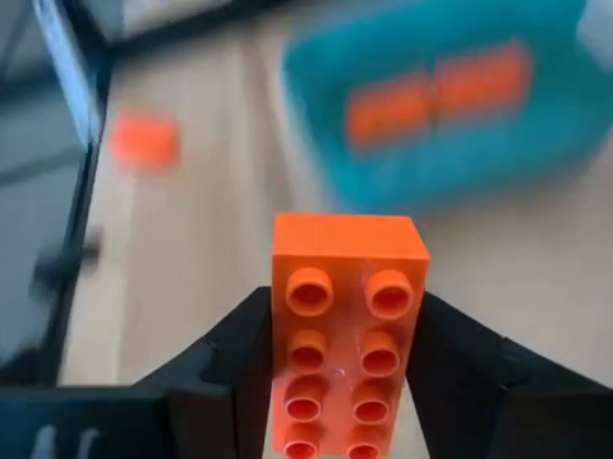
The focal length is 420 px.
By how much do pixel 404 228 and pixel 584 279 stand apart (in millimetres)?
186

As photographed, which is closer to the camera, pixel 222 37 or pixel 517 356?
pixel 517 356

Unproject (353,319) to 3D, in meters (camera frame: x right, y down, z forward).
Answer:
(0.010, 0.019, 0.086)

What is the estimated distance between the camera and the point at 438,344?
0.077 m

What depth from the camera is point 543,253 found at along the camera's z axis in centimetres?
23.8

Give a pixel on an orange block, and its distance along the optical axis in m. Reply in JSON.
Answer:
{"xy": [344, 333], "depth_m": 0.087}

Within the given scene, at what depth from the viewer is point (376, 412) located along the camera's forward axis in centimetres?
9.6

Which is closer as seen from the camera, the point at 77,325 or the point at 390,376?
the point at 390,376

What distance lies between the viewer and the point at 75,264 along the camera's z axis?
0.319 meters

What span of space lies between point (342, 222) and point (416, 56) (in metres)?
0.272

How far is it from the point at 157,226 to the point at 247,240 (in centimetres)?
8.1

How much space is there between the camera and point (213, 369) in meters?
0.061

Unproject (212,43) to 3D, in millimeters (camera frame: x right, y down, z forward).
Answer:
(-107, -211, 462)

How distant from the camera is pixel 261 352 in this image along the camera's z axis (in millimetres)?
76

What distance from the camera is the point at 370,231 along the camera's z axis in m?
0.090

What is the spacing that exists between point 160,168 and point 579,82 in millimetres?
332

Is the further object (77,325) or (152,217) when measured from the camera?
(152,217)

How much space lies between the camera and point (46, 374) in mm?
267
